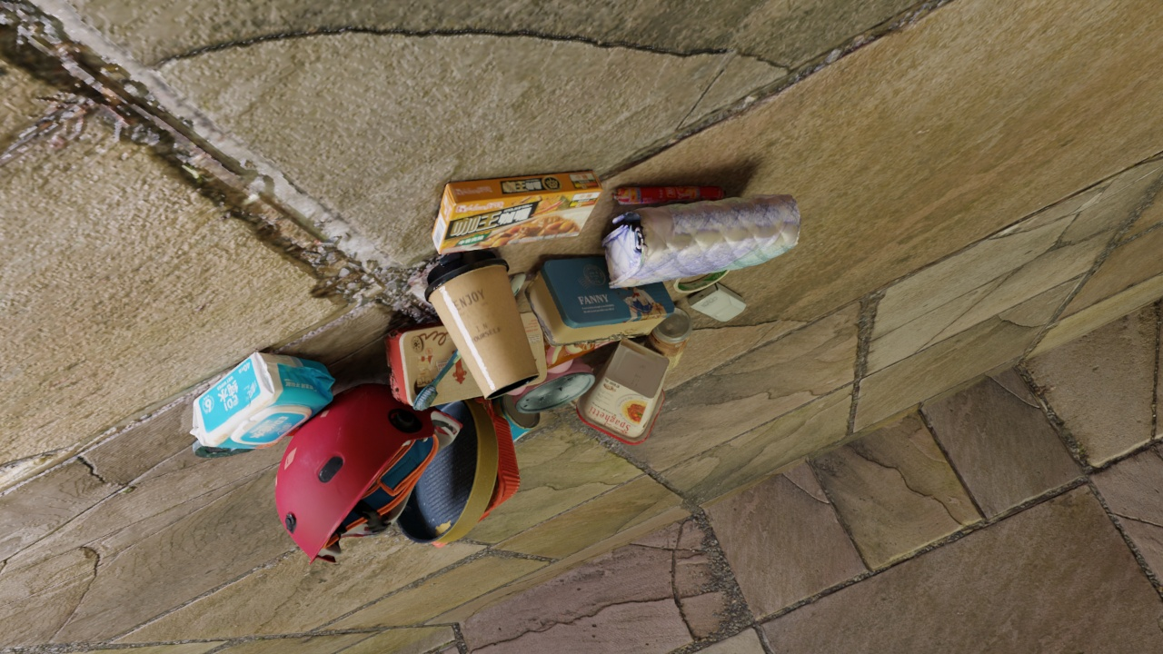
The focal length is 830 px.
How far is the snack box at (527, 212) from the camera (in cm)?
79.0
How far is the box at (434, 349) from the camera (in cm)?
94.6
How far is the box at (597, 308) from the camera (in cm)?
95.4
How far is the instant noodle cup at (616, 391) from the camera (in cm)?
120.1
